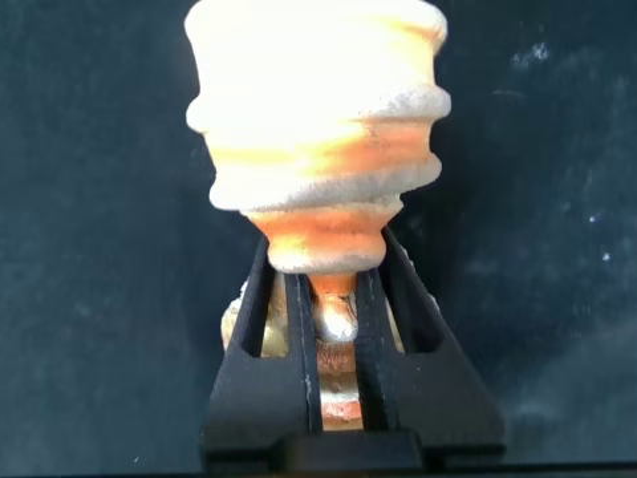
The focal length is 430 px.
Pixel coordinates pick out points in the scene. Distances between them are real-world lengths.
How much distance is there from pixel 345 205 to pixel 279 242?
0.051 feet

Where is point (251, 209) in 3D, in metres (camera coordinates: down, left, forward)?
(-0.006, 0.013, 0.083)

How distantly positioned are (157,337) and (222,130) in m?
0.081

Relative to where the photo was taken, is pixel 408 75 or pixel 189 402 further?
pixel 189 402

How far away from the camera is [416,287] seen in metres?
0.094

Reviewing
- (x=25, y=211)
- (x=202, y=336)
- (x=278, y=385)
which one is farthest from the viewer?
(x=202, y=336)

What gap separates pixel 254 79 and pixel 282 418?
0.060 meters

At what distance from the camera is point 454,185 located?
127mm

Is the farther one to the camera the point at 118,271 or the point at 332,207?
the point at 118,271

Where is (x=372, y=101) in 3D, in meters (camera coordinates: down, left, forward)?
(-0.025, -0.010, 0.078)

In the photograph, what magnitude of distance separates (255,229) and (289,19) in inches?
2.42

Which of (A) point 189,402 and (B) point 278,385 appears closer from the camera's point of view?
(B) point 278,385

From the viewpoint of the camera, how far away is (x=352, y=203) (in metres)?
0.086

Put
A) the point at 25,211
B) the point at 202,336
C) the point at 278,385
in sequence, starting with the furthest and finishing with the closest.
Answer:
the point at 202,336
the point at 25,211
the point at 278,385

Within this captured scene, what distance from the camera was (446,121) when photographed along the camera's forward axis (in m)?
0.120

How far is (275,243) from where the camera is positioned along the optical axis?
0.089 meters

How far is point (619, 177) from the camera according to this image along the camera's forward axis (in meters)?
0.132

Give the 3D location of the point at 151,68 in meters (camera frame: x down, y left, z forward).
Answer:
(-0.043, 0.042, 0.105)

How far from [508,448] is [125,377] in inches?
5.69

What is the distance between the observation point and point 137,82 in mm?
106

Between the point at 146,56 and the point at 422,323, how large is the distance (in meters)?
0.091

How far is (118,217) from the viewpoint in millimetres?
118

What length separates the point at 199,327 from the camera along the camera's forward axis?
0.438 ft
